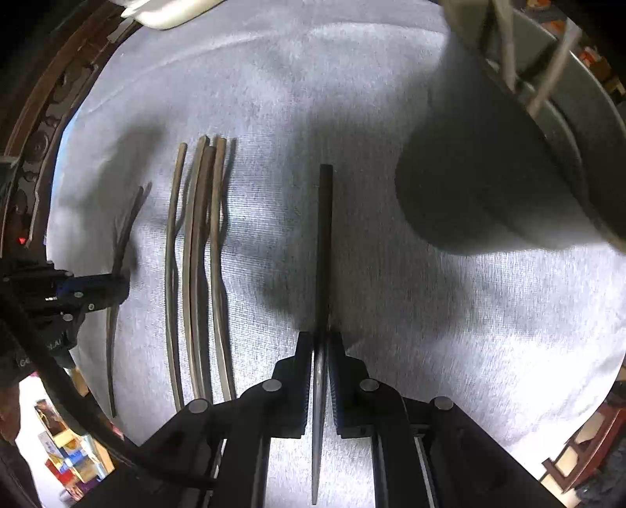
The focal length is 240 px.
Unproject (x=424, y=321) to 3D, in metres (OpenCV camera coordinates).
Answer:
(0.056, 0.024, 0.116)

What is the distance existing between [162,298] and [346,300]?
0.121m

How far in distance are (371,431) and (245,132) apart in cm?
16.5

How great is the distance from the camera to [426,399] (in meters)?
0.117

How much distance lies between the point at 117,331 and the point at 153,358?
50 mm

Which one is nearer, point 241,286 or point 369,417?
point 369,417

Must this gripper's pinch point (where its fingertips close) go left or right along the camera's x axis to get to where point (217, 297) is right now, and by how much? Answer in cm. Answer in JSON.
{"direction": "left", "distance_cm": 5.7}

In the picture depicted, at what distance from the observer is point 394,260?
0.117 m

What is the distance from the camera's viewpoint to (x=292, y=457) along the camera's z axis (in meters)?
0.132

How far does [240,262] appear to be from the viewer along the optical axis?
129mm

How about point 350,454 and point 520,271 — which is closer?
point 520,271

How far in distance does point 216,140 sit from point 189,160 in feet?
0.078

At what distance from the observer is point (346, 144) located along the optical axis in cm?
11.8

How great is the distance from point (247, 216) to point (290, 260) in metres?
0.035

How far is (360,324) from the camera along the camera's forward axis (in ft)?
0.398

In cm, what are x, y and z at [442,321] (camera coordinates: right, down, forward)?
(6.7, 2.5, 11.5)

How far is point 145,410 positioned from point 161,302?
117 mm

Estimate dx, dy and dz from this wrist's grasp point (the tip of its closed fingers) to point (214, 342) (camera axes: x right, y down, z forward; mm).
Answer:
(-63, 4, 4)

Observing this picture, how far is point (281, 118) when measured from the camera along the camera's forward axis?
12.2 centimetres

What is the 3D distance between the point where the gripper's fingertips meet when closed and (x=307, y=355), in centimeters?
2.9

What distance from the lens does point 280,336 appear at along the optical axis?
5.02 inches

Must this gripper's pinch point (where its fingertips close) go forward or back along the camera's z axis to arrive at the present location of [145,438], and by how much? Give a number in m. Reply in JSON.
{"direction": "forward", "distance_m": 0.028}

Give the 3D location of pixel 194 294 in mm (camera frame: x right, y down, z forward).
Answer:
(-72, 11, 128)

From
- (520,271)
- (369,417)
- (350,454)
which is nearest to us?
(369,417)

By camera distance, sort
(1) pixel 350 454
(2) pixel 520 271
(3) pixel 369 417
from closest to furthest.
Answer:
(3) pixel 369 417, (2) pixel 520 271, (1) pixel 350 454

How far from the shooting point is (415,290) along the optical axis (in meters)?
0.116
